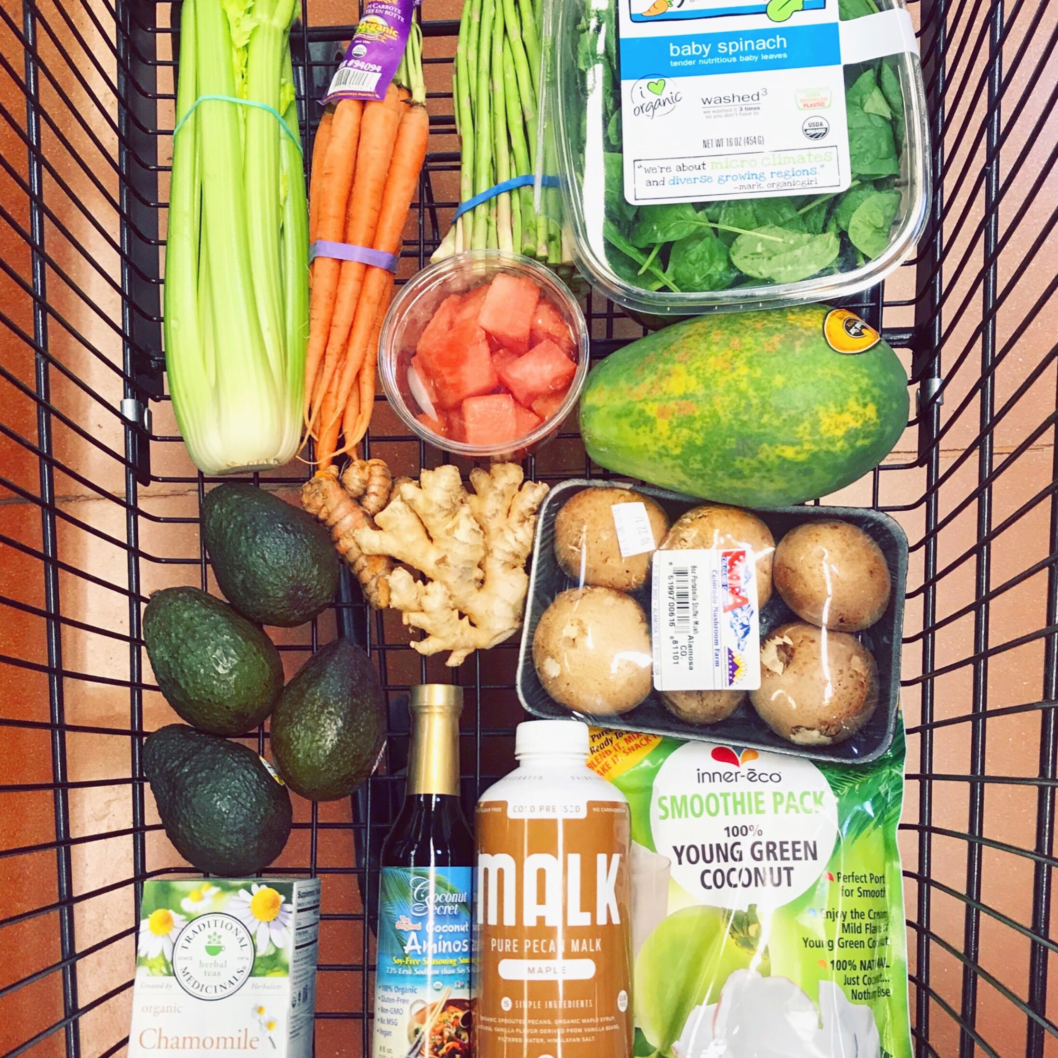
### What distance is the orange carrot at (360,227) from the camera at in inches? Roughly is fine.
34 inches

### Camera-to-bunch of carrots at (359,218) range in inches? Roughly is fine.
34 inches

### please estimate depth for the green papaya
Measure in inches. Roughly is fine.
30 inches

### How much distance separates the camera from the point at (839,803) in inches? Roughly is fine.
31 inches

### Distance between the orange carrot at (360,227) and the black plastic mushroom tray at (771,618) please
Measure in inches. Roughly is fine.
13 inches

